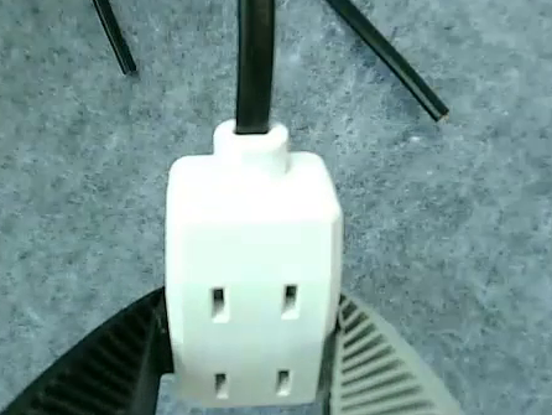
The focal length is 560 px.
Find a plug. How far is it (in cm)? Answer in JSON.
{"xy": [253, 206], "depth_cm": 10.4}
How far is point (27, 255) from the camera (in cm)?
17.4
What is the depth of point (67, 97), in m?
0.164
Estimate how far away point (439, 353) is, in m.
0.165
